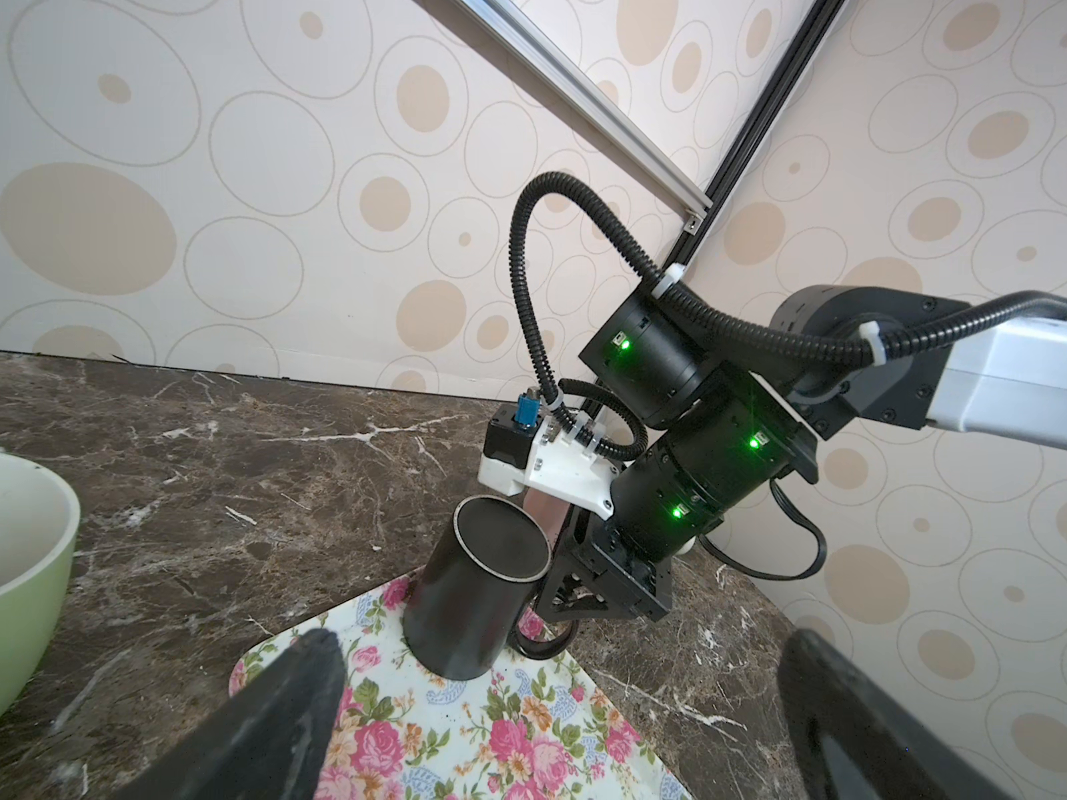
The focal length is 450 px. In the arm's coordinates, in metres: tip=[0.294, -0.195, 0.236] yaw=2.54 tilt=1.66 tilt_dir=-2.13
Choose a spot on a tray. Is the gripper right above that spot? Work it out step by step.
Tray: at (466, 734)
Going straight down, the gripper lands: below the image
Error right in the image ≈ 0.052 m
Error up in the image ≈ 0.135 m
Image right, in the arm's axes = (cos(yaw), sin(yaw)) = (cos(2.54), sin(2.54)) = (-0.824, 0.566)
Image up, in the arm's axes = (-sin(yaw), cos(yaw)) = (-0.566, -0.824)
Move = error right × image right + error up × image up = 0.052 × (-0.824, 0.566) + 0.135 × (-0.566, -0.824) = (-0.119, -0.082) m
Target = tip + move = (0.294, -0.195) + (-0.119, -0.082) = (0.175, -0.277) m
Length of the move = √((-0.119)² + (-0.082)²) = 0.145 m
Lined up (within 0.02 m)? 0.145 ≥ 0.02, so no
